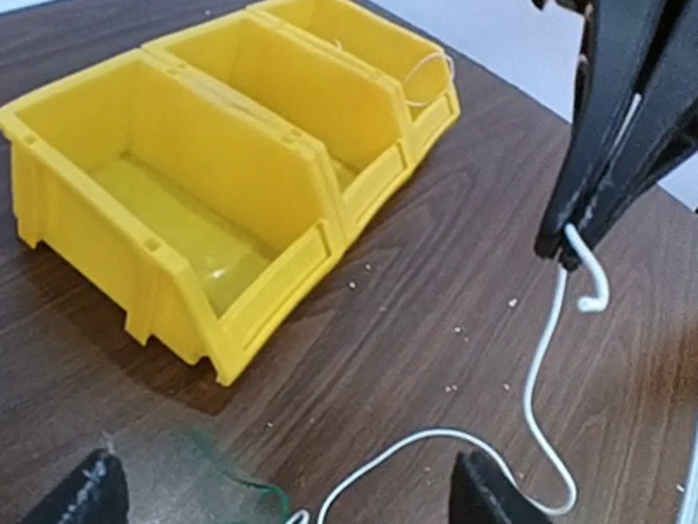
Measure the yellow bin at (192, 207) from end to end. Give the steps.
Physical size ≈ 18.2 cm
Opposite edges: (48, 86), (297, 301)
Size in the image = √((297 − 48)² + (301 − 86)²) = 329 px
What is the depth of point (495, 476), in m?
0.079
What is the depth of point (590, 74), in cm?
11.3
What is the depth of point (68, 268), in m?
0.315
